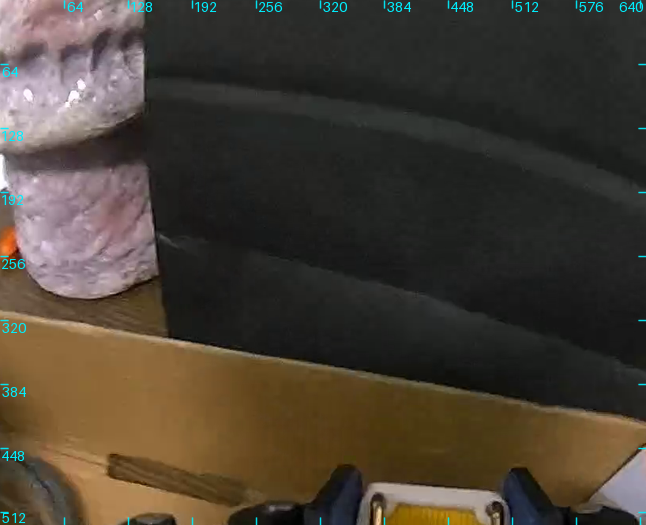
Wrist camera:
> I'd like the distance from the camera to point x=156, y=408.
Roughly 18.6 cm.
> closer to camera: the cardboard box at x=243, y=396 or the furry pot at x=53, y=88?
The cardboard box.
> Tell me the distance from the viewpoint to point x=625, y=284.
Roughly 16.0 cm.
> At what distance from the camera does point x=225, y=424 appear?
Roughly 18.3 cm.
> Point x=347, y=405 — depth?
Roughly 16.5 cm.
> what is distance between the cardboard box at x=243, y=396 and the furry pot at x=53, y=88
Roughly 14.8 cm.
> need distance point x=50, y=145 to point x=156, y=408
Roughly 12.3 cm.
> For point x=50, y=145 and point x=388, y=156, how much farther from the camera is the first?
Roughly 5.1 cm.
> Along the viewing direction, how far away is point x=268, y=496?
Roughly 20.4 cm.
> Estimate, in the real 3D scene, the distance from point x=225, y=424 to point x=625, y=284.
Roughly 13.3 cm.
